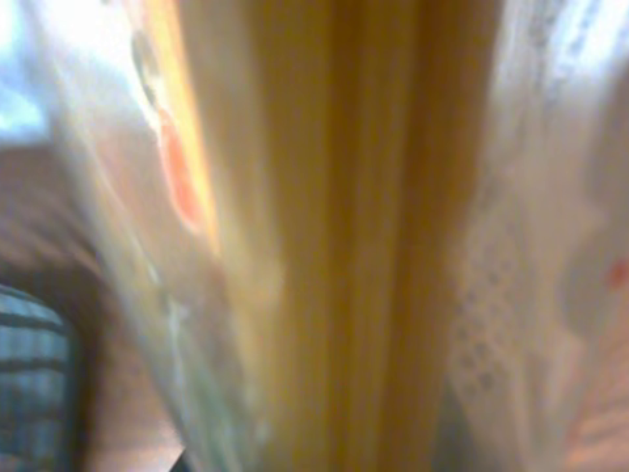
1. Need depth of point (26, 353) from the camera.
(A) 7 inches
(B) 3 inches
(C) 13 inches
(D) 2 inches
C
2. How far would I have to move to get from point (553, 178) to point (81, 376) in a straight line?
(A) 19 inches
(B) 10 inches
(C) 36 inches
A
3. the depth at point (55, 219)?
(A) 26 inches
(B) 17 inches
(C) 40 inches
B
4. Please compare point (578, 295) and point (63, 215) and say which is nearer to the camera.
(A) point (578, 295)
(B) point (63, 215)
A
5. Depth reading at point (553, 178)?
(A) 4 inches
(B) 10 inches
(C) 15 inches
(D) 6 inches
C
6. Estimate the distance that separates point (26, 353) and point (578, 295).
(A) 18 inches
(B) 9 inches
A
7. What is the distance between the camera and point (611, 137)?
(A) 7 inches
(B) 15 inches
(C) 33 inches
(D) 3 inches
B
